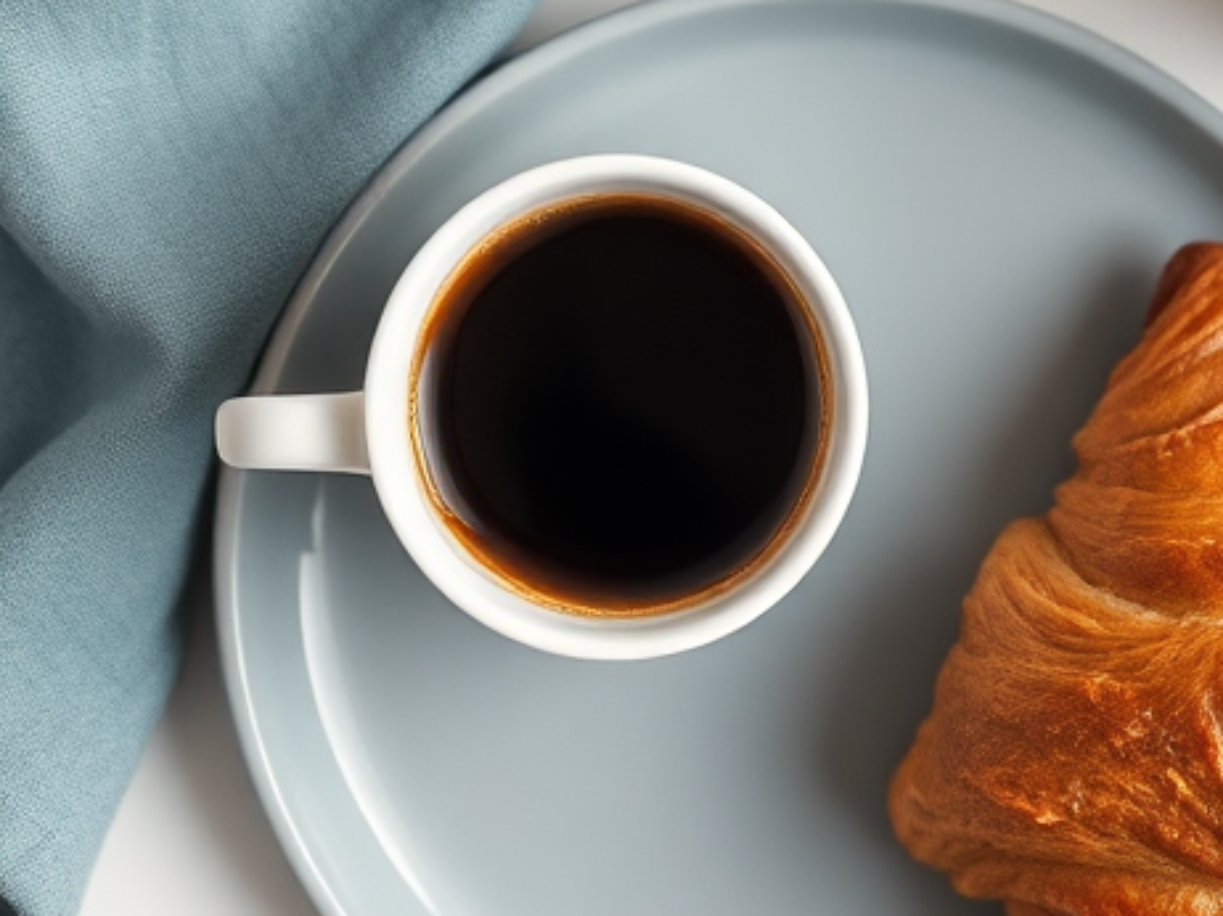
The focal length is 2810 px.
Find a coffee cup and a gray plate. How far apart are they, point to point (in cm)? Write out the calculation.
Coffee cup: at (596, 409), depth ≈ 49.8 cm
Gray plate: at (763, 750), depth ≈ 51.8 cm
Gap in the image plane ≈ 7.0 cm
Depth gap = 51.8 − 49.8 = 2.0 cm
Straight-line distance = √(gap in the image plane² + depth gap²) = √(7.0² + 2.0²) = 7.3 cm
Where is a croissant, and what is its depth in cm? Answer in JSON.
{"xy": [1192, 732], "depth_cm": 47.2}
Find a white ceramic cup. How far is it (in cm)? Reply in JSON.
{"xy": [408, 446], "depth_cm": 46.6}
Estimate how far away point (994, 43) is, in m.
0.511
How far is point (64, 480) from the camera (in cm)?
50.2
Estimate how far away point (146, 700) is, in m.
0.511
